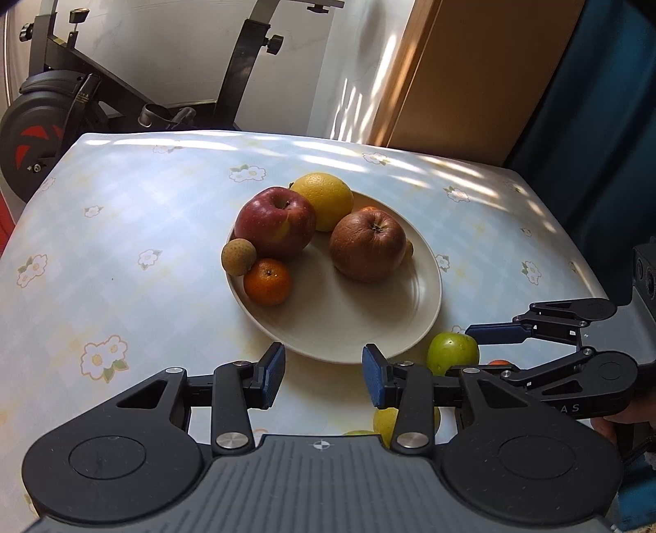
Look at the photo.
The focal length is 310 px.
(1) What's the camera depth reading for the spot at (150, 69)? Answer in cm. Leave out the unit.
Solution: 71.6
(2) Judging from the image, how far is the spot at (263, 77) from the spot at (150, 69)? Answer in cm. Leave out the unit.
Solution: 39.8
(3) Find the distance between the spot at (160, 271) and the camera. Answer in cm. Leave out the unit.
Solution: 24.8
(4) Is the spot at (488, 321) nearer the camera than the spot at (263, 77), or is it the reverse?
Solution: spot at (488, 321)
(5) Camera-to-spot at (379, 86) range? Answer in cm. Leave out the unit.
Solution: 51.0
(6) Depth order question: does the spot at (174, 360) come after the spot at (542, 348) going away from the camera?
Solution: no
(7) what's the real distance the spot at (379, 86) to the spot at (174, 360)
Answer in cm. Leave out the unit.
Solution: 57.4
